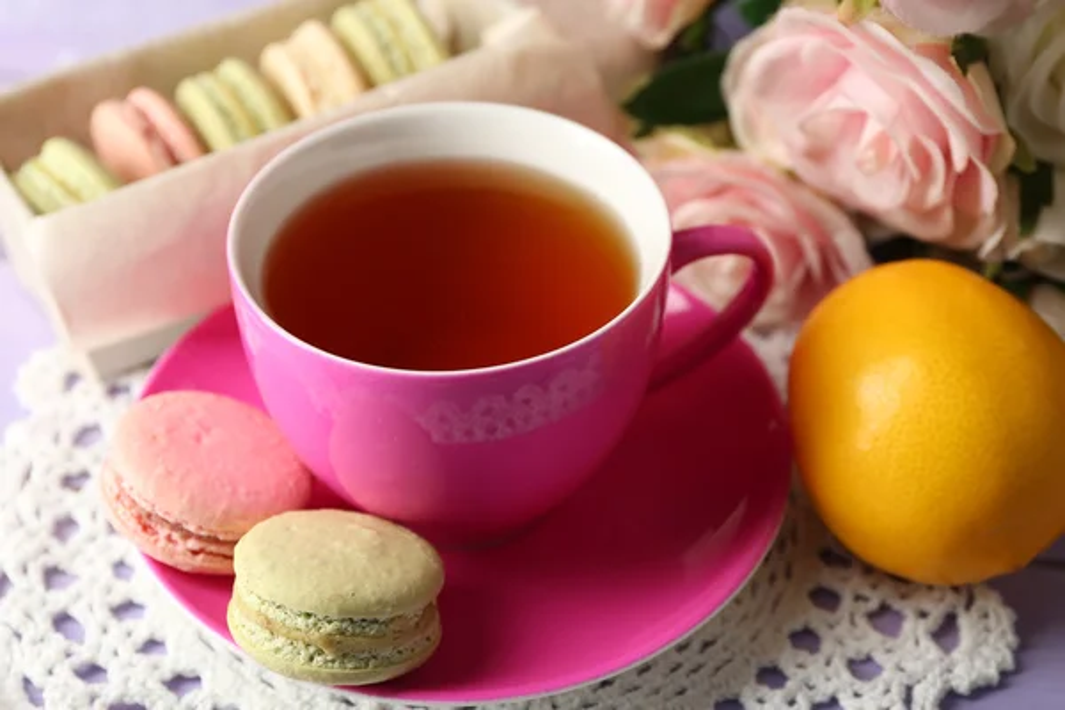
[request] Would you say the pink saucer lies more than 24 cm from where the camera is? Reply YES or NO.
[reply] YES
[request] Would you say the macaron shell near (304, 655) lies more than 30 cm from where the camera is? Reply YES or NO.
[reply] YES
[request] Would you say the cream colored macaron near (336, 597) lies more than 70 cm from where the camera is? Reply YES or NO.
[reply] NO
